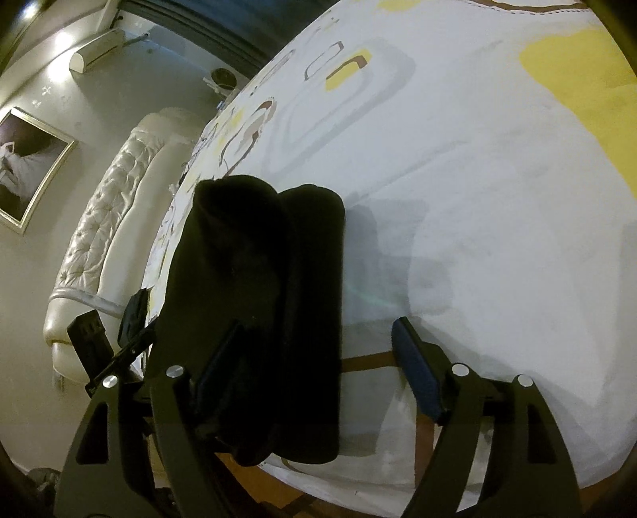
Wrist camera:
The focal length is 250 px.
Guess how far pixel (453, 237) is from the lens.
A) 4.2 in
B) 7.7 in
A)
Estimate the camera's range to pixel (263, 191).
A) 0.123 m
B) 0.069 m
A)
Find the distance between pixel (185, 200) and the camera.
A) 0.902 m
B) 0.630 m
A)
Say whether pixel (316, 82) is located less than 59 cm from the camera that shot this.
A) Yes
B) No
A)
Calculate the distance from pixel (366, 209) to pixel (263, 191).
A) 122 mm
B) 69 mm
B)
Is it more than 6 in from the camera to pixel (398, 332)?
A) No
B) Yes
A)
